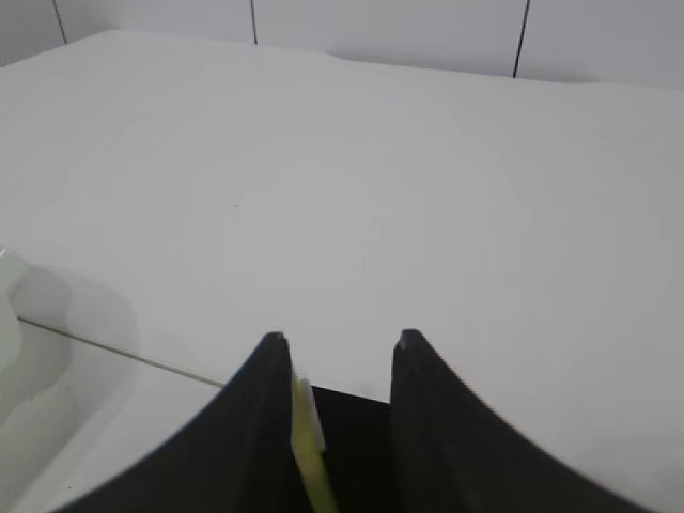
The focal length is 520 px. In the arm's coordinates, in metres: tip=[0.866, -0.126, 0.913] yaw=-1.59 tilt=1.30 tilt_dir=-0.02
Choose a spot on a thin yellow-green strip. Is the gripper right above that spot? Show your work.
Thin yellow-green strip: at (310, 438)
Going straight down, the gripper lands at: (337, 500)
Gap right in the picture ≈ -0.008 m
Gap up in the picture ≈ 0.010 m
Picture right, in the arm's axes = (cos(yaw), sin(yaw)) = (cos(-1.59), sin(-1.59)) = (-0.019, -1.000)
Picture up, in the arm's axes = (-sin(yaw), cos(yaw)) = (1.000, -0.019)
Move = gap right · picture right + gap up · picture up = -0.008 · (-0.019, -1.000) + 0.010 · (1.000, -0.019) = (0.010, 0.008) m
Target = tip + move = (0.866, -0.126) + (0.010, 0.008) = (0.876, -0.118) m
Length of the move = √(0.010² + 0.008²) = 0.013 m
Lined up (within 0.02 m)? 0.013 < 0.02, so yes
